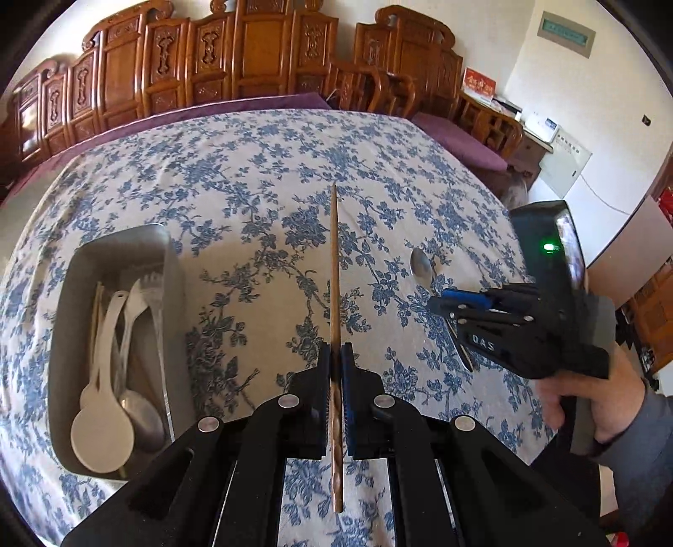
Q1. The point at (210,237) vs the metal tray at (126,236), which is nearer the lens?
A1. metal tray at (126,236)

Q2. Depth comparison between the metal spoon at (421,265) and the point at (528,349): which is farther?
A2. metal spoon at (421,265)

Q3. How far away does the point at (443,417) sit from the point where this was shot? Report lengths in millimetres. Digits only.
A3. 191

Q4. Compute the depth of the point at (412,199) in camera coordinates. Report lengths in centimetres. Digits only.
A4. 37.1

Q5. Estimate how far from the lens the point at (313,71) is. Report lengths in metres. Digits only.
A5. 0.920

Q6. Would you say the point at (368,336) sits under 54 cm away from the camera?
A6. yes

